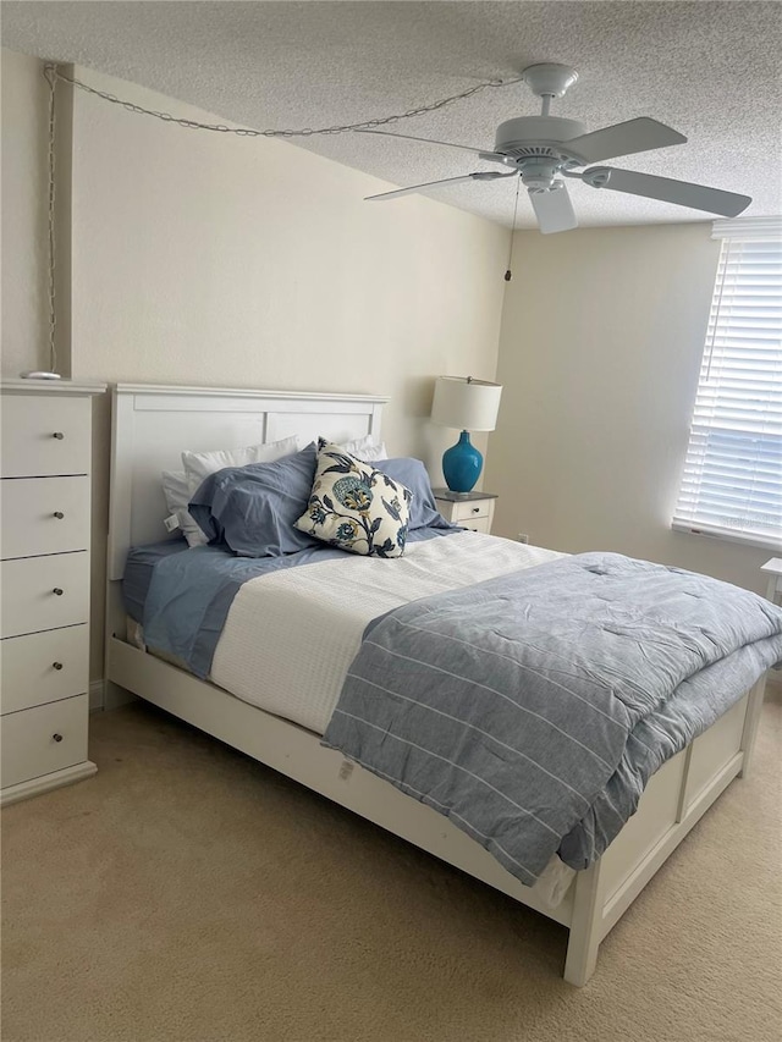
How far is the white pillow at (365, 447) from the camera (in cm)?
374.4
